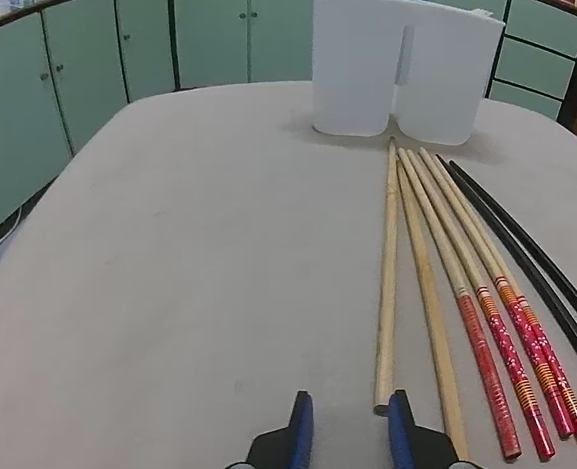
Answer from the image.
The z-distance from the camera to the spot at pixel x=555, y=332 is 5.8 in.
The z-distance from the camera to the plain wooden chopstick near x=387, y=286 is 6.8 in.
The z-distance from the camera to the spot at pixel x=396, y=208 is 8.8 in.
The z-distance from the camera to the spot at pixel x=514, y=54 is 52.5 in.
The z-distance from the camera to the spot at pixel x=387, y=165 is 10.6 in.
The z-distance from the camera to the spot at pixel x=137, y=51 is 63.5 in.
